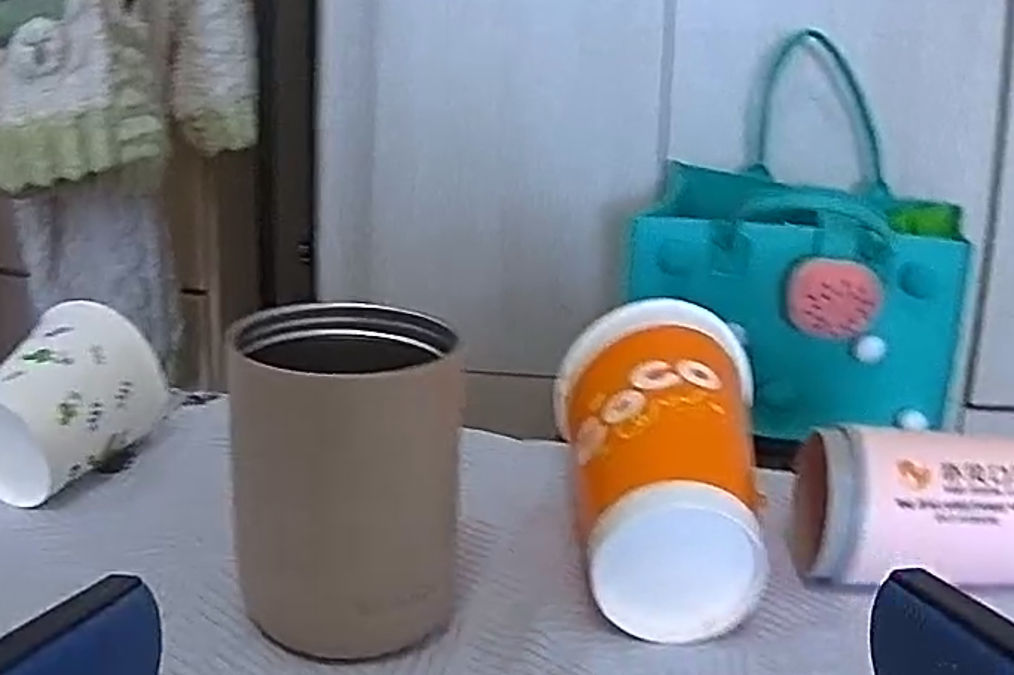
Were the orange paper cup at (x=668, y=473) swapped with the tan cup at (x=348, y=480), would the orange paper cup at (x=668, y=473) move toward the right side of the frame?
no
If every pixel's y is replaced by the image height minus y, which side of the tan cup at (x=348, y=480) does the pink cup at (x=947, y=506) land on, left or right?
right
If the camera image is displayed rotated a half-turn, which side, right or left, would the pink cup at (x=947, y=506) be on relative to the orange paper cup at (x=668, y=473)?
left
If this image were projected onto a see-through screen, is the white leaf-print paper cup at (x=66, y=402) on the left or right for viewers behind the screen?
right
